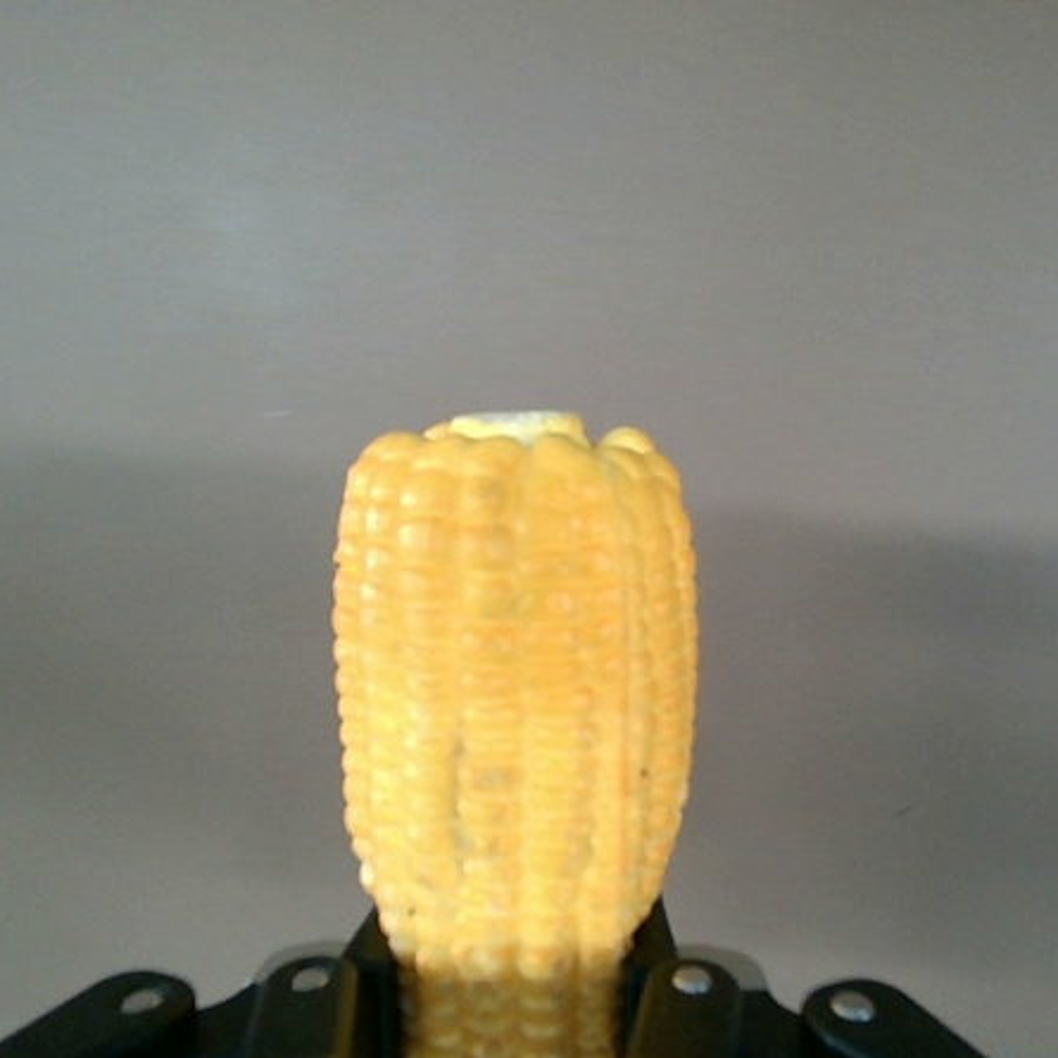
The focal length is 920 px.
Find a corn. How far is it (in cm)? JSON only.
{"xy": [517, 619], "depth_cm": 11.4}
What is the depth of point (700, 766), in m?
0.35
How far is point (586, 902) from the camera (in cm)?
12.3
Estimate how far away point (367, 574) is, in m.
0.12
